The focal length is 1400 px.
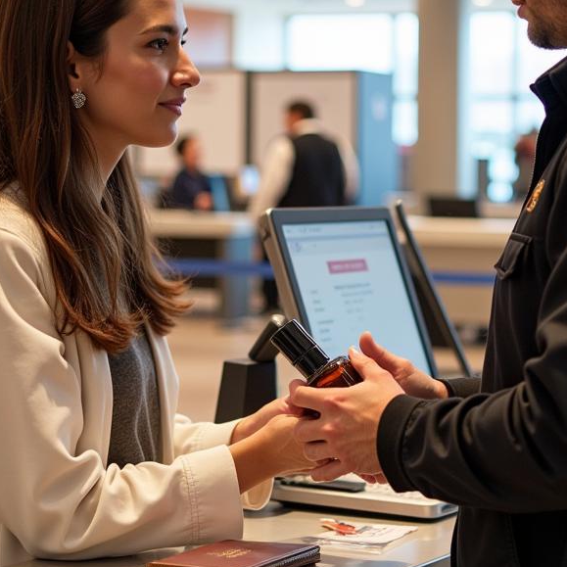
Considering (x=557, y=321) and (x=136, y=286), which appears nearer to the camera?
(x=557, y=321)

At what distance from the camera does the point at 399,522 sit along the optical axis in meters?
2.13

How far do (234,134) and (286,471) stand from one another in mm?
12945

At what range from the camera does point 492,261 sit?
881 cm

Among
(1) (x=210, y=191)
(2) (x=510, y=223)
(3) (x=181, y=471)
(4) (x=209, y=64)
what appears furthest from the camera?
(4) (x=209, y=64)

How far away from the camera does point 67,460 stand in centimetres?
171

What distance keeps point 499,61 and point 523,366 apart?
67.2 feet

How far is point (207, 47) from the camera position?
66.3ft

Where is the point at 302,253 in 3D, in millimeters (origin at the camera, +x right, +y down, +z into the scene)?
(31, -51, 2340)

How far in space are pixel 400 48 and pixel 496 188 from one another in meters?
2.72

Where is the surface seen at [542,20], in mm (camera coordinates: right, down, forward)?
(277, -283, 1489)

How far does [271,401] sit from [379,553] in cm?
48

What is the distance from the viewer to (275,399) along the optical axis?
2.32m

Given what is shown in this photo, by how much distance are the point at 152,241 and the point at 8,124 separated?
0.40 meters

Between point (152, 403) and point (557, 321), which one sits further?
point (152, 403)

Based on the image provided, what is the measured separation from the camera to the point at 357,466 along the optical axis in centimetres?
150

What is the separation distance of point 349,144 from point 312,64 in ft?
28.9

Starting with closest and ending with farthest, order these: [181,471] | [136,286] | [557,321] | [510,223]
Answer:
[557,321] → [181,471] → [136,286] → [510,223]

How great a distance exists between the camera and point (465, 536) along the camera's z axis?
148 cm

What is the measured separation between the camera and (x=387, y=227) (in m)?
2.61

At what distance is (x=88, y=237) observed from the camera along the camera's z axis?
6.31 ft

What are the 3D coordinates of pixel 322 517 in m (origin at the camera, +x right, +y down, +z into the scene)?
(0.06, 0.36, 2.16)
